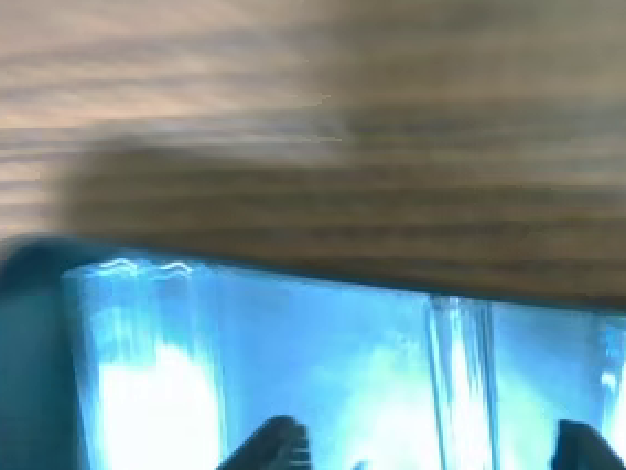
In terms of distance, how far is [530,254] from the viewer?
18.1cm

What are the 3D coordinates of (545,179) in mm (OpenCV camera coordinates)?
(59, -14, 178)

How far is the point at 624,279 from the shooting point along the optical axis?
17.7cm

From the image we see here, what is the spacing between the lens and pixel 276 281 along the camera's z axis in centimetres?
19.7

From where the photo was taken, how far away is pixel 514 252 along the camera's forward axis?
0.181 metres

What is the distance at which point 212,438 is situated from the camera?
20.7 centimetres

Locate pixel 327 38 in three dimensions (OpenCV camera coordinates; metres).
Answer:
(0.004, -0.051, 0.189)

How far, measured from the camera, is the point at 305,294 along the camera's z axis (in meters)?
0.197

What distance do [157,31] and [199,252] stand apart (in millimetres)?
59

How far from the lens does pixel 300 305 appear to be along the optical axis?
7.77 inches

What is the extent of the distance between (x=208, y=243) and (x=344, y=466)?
0.071 metres

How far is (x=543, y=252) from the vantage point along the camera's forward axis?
180mm

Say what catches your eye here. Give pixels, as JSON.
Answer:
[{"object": "clear test tube", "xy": [463, 413]}]

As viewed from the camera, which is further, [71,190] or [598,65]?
[71,190]

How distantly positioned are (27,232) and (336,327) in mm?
89

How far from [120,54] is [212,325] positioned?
0.076m

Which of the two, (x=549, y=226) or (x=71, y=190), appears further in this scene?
(x=71, y=190)
